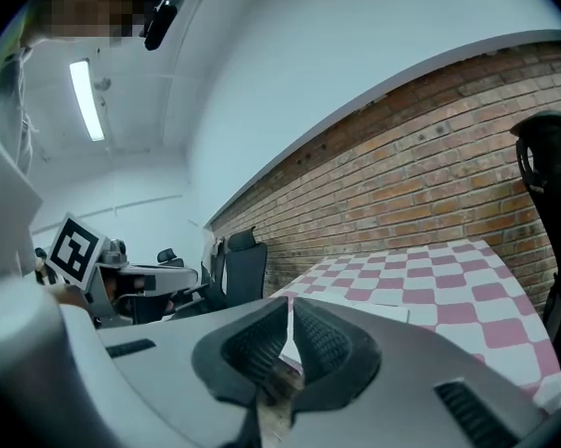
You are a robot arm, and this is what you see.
[INFO] farther of point (218,186) and the notebook seen at (377,308): Point (218,186).
[INFO] farthest of point (382,290) and point (177,255): Point (177,255).
[INFO] point (315,102) range from camera: 0.583 meters.
[INFO] more distant of point (323,351) / point (206,106): Point (206,106).
[INFO] direct distance point (332,240)–the notebook seen at (377,308): 0.557 meters.
[INFO] point (332,240) range from camera: 0.847 meters.
[INFO] d(point (382,290), point (218,186)): 1.703 meters.
